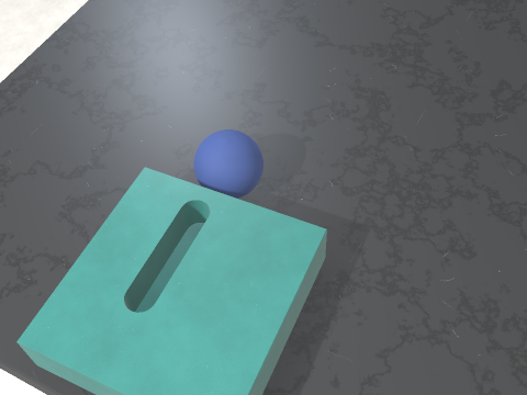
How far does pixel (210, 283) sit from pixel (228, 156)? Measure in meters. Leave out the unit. 0.123
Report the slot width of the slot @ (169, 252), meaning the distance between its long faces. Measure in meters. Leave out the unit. 0.027
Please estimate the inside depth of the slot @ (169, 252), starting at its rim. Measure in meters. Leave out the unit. 0.035
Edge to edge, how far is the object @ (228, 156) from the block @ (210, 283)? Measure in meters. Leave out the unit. 0.009
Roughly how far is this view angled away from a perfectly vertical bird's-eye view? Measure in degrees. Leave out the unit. 38
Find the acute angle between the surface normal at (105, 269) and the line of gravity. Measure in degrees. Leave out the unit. 0
